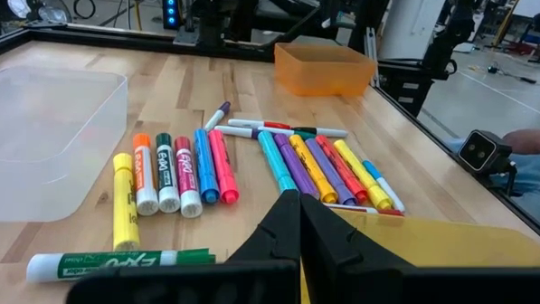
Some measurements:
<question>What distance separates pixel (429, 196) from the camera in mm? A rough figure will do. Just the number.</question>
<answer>351</answer>
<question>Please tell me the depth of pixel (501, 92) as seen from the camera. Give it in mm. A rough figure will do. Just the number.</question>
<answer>3443</answer>
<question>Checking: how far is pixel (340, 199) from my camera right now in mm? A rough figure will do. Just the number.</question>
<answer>298</answer>
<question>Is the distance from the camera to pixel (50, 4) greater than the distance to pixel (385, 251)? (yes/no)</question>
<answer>Yes.</answer>
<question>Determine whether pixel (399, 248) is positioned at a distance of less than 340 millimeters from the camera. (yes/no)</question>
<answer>Yes.</answer>
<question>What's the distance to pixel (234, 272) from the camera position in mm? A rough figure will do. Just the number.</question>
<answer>35</answer>
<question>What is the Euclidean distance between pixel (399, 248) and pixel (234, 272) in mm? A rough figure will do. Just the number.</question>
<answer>204</answer>
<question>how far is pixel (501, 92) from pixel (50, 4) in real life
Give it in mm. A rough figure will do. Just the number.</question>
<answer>5540</answer>
